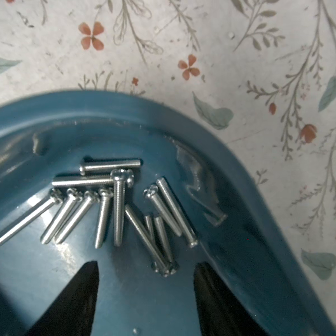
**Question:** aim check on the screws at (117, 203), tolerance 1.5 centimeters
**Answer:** No

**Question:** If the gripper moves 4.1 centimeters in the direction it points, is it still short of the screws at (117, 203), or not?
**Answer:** No

